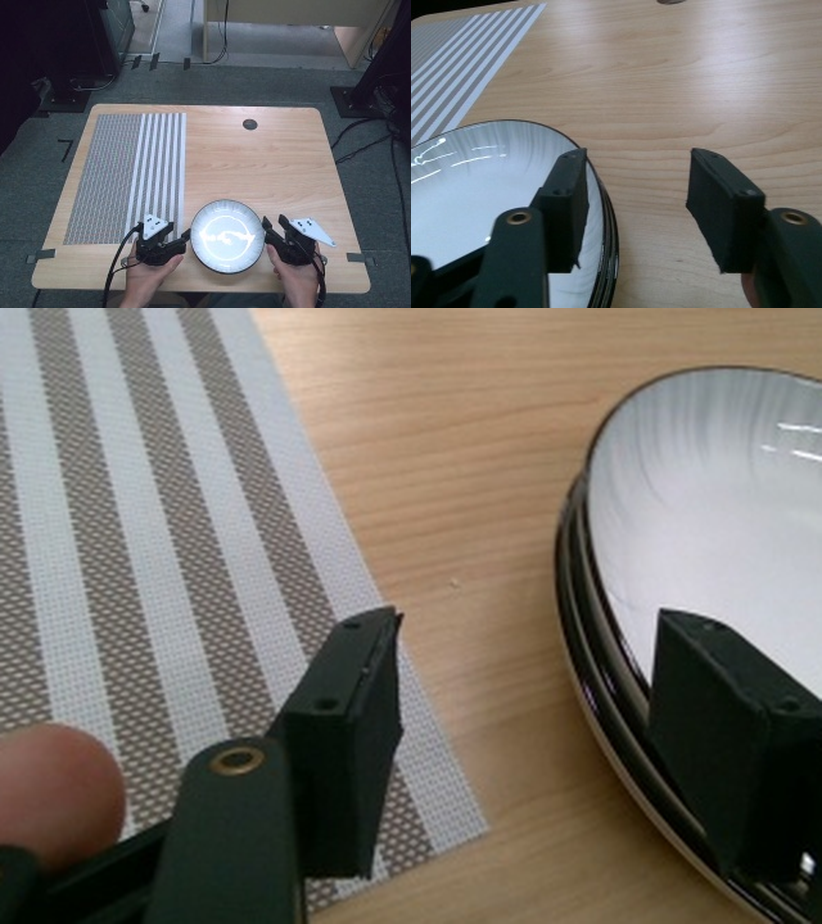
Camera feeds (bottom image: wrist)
the striped grey-and-white placemat near <69, 526> distance from viewpoint: 0.171 m
farther from viewpoint the point at <251, 356> vs the point at <763, 680>: the point at <251, 356>
lens-to-point at <111, 650> distance: 0.153 m
lens-to-point at <9, 419> distance: 0.187 m
estimated depth of the point at <69, 523>: 0.171 m
range to the point at <287, 559>: 0.176 m
the point at <524, 751> observed depth: 0.154 m
